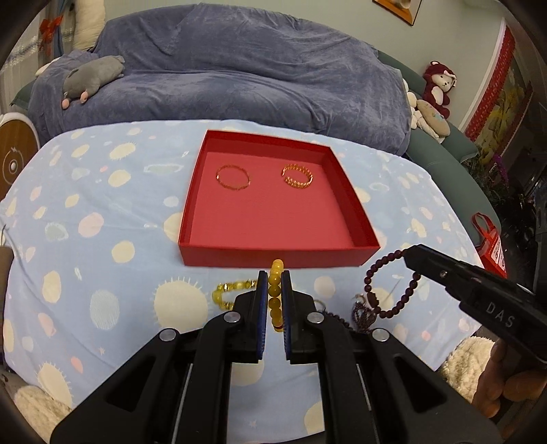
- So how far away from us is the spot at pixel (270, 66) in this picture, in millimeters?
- Around 987 millimeters.
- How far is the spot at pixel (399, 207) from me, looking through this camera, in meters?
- Somewhere near 0.411 meters.
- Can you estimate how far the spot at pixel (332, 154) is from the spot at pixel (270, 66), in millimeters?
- Best guess: 995 millimeters.
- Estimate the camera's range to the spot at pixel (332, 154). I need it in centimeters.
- Roughly 38.4 centimeters from the viewpoint.
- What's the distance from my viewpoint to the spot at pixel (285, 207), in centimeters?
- Around 32.4 centimeters.
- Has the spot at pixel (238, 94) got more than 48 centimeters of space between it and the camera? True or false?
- true
